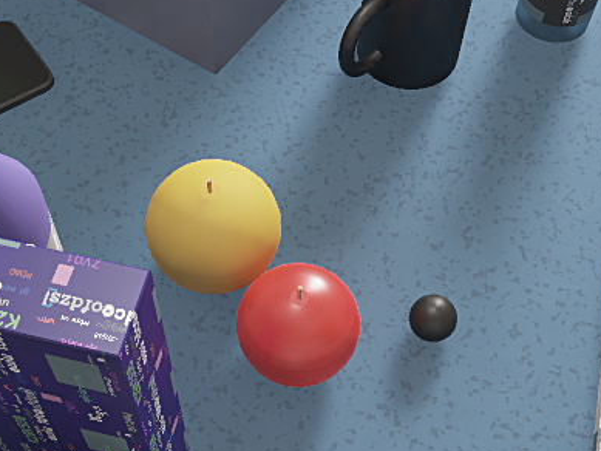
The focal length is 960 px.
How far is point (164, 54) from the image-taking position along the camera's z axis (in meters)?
0.658

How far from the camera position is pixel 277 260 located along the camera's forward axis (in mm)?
571

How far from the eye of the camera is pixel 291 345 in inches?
18.99

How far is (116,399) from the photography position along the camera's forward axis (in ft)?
1.189

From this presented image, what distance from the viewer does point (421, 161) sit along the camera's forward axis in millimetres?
614

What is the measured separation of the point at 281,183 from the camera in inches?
23.71
